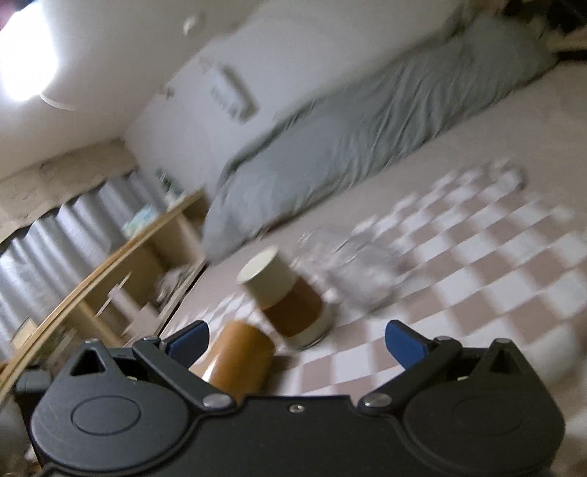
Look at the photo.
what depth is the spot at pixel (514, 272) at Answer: about 0.19 m
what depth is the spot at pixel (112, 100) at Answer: about 0.93 m
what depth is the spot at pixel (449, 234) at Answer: about 0.29 m
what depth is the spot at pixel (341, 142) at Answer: about 0.96 m
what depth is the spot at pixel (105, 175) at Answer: about 1.17 m
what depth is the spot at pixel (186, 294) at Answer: about 1.03 m
